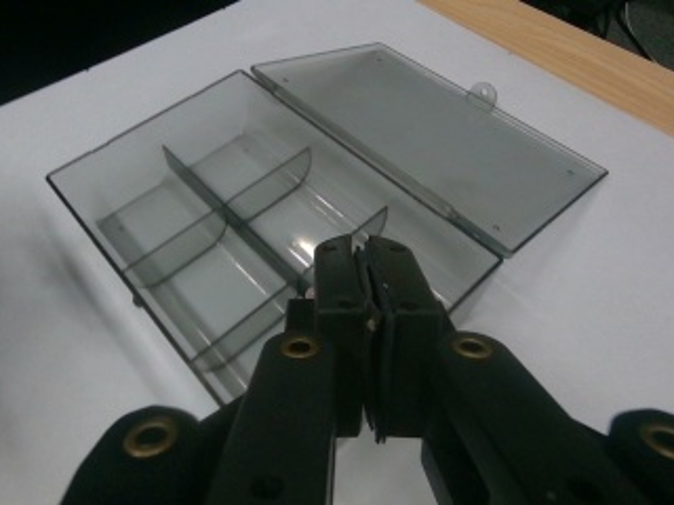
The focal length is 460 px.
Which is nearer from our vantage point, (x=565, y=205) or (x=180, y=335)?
(x=180, y=335)

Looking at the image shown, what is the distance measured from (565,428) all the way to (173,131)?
9.82 inches

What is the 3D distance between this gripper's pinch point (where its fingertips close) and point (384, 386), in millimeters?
37

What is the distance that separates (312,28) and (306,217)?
0.192 metres

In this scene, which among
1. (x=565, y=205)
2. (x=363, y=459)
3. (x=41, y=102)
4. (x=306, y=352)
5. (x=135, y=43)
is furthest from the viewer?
(x=135, y=43)

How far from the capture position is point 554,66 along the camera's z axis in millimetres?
347

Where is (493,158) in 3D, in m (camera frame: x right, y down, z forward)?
(0.095, -0.057, 0.284)

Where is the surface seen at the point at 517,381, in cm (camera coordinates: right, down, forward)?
(2.5, 1.8, 6.5)

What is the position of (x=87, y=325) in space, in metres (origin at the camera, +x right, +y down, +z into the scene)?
(-0.124, 0.036, 0.220)

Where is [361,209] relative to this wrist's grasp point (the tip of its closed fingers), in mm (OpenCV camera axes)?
(10, -30, 144)

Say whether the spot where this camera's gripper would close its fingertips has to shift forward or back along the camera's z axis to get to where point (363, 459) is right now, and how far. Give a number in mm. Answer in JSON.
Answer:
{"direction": "forward", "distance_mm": 77}

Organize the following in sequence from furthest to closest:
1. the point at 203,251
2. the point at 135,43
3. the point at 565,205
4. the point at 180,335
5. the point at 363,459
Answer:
the point at 135,43
the point at 565,205
the point at 203,251
the point at 180,335
the point at 363,459

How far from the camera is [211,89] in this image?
258mm

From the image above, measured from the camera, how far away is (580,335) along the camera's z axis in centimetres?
22.1

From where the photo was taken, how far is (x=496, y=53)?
0.345m

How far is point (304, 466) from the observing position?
0.050 metres

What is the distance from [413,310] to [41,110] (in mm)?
337

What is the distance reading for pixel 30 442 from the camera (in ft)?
0.622

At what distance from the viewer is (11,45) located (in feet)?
1.117

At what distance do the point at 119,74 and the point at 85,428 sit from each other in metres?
0.257

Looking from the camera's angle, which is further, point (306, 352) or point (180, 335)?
point (180, 335)

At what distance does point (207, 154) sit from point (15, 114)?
148 millimetres

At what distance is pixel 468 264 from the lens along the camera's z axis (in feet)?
0.781

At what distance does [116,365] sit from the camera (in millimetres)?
210

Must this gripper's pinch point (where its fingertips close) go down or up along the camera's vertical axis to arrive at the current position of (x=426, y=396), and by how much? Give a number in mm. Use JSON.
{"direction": "down", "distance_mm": 18}

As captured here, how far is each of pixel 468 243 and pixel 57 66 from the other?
0.364 m
